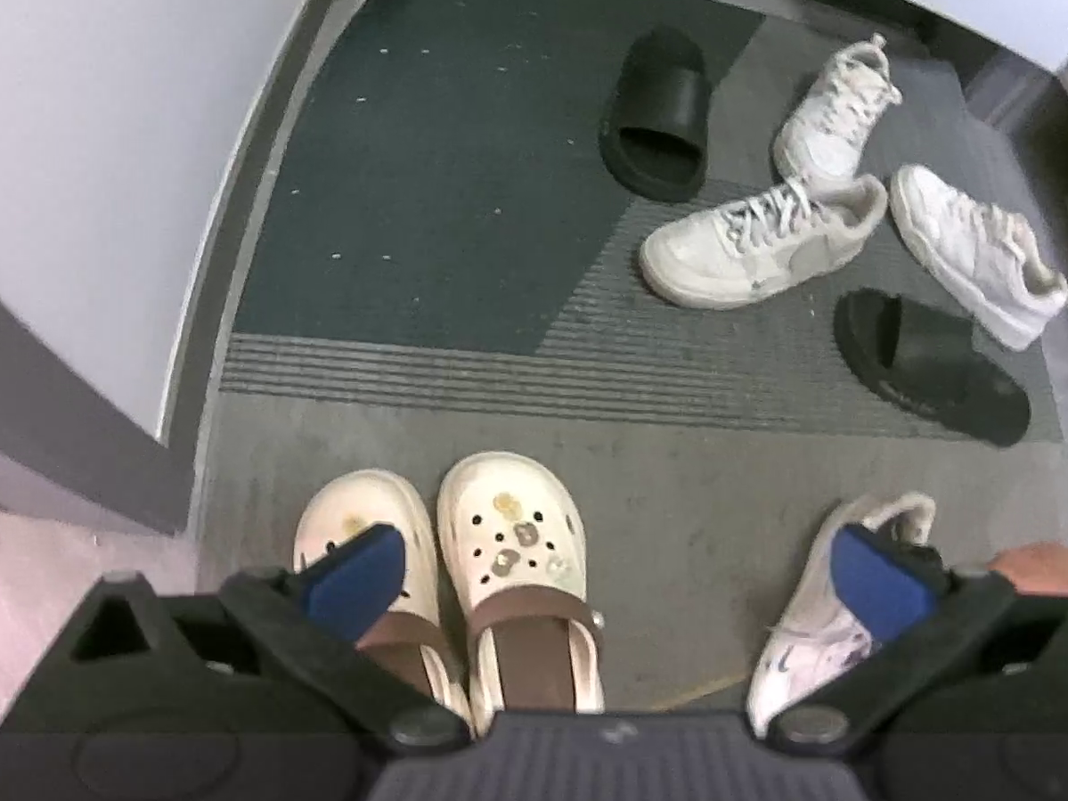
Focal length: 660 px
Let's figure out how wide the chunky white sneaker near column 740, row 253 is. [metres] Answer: 0.102 m.
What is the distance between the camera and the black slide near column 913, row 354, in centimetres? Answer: 65.6 cm.
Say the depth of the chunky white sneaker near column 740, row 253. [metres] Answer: 0.638 m.
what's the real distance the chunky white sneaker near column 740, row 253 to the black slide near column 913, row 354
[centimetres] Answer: 21.8 cm.
